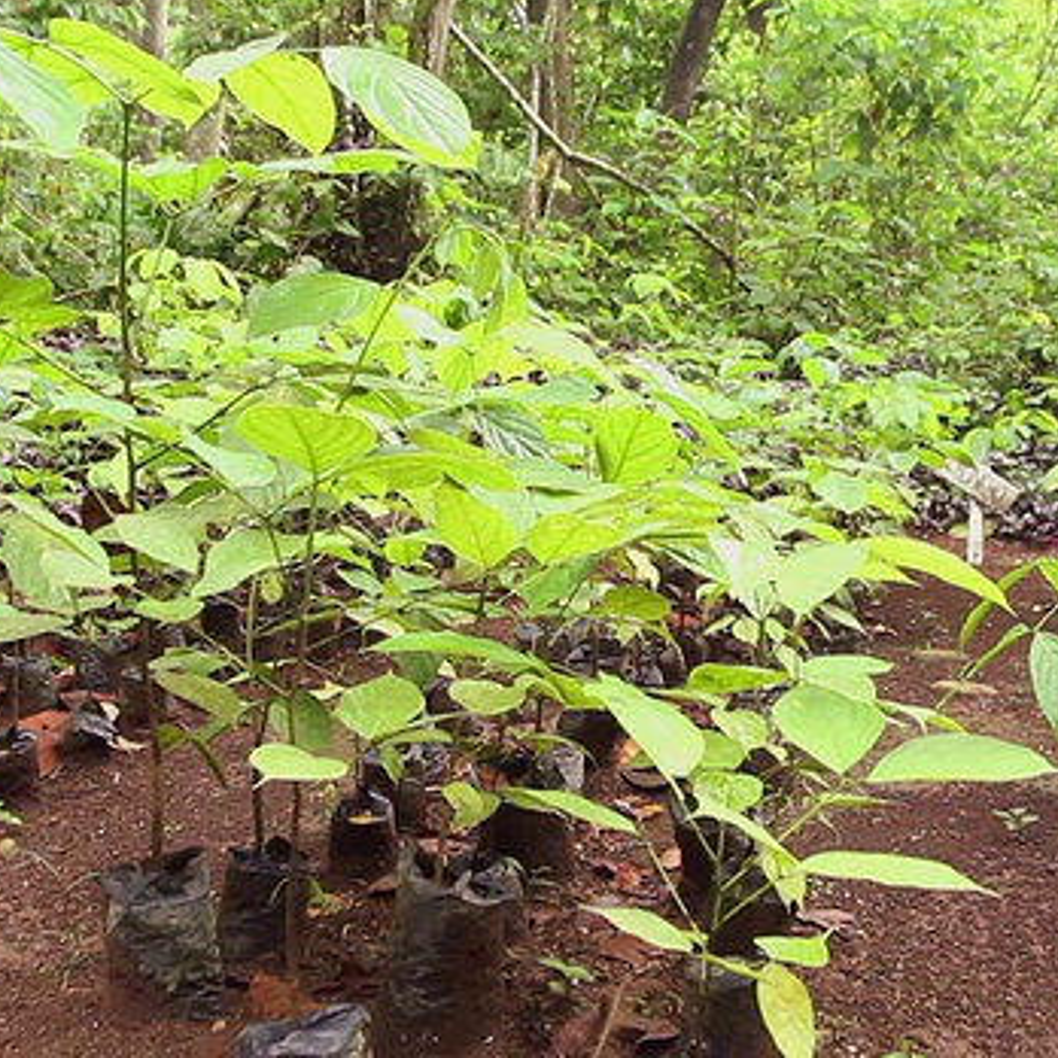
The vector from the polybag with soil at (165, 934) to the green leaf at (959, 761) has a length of 0.94 meters.
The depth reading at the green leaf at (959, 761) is 1.37 meters.
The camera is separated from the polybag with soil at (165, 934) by 1.74 meters.
